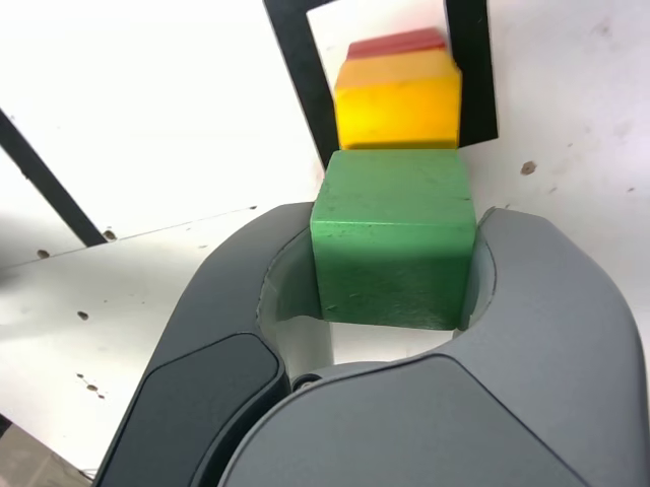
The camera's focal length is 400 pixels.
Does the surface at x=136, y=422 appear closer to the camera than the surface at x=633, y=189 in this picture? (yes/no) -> yes
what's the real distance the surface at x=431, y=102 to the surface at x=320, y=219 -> 0.058 m
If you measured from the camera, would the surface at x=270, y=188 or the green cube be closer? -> the green cube
